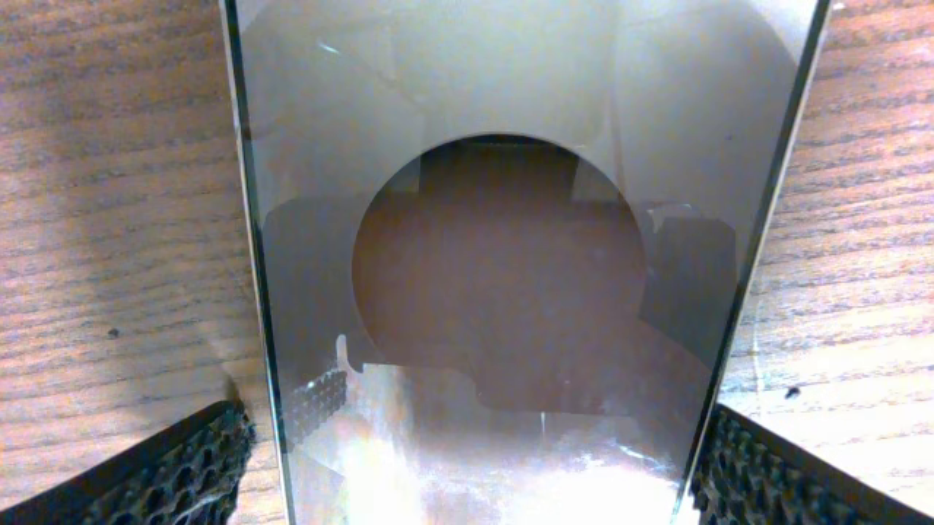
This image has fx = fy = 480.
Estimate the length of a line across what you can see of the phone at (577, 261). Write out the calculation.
True size ≈ 8.8 cm
Opposite edges: (253, 261), (753, 261)
Apparent size = 753 - 253 = 500 px
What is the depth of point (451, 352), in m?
0.090
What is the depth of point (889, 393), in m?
0.094
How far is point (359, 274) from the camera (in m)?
0.084
